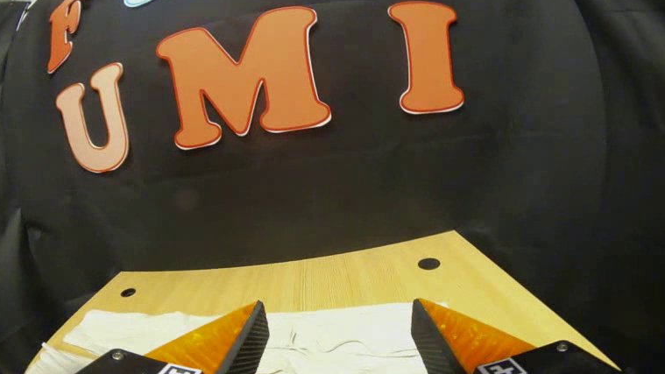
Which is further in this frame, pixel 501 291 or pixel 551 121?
pixel 551 121

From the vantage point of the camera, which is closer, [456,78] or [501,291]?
[501,291]

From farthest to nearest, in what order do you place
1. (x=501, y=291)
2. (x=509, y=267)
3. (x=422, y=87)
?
(x=509, y=267), (x=422, y=87), (x=501, y=291)

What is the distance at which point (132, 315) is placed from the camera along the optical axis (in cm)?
47.0

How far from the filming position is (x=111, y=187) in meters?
0.570

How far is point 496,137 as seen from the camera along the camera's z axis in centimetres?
66.2

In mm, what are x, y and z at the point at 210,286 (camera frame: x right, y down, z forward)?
(-305, 285, 615)

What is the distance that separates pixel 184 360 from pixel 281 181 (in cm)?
56.6

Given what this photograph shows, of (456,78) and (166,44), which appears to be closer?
(166,44)

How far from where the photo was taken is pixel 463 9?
0.517 meters

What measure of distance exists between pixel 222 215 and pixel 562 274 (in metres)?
1.027

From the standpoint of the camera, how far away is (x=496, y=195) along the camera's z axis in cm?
71.5

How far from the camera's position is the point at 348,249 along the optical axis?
729 mm

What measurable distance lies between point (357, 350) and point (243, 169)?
478 millimetres

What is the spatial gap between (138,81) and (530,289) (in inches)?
51.42

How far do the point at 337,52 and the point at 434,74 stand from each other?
230 mm

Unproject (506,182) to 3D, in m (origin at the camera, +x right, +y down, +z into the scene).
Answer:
(0.498, -0.013, 0.691)

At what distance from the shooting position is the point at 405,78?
0.575 m

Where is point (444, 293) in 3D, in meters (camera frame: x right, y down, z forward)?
(0.228, 0.247, 0.500)

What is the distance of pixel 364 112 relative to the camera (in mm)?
596

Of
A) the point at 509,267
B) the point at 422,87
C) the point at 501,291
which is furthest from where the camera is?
the point at 509,267

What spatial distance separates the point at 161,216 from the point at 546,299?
3.934 ft

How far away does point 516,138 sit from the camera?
65.1 cm
